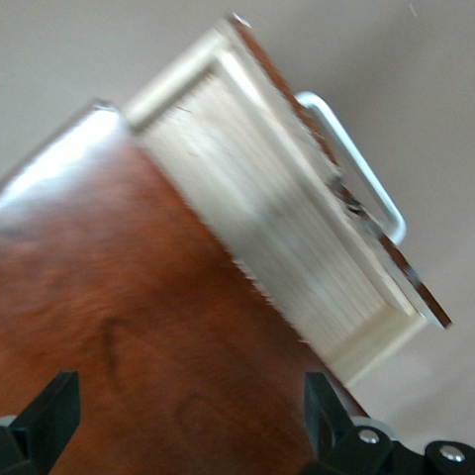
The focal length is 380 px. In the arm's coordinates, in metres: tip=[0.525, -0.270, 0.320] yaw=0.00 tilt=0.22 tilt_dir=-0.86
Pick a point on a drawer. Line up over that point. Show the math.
Drawer: at (293, 218)
Spot straight below the gripper: (178, 287)
Gap right in the picture ≈ 0.117 m
Gap up in the picture ≈ 0.027 m
Picture right, in the arm's axes = (cos(yaw), sin(yaw)) = (cos(0.00), sin(0.00)) = (1.000, 0.000)
Picture up, in the arm's axes = (-sin(yaw), cos(yaw)) = (0.000, 1.000)
Move = gap right · picture right + gap up · picture up = 0.117 · (1.000, 0.000) + 0.027 · (0.000, 1.000) = (0.117, 0.027) m
Target = tip + move = (0.525, -0.270) + (0.117, 0.027) = (0.642, -0.243) m
Distance to move = √(0.117² + 0.027²) = 0.120 m
Lined up before the move (within 0.02 m)? 0.120 ≥ 0.02, so no
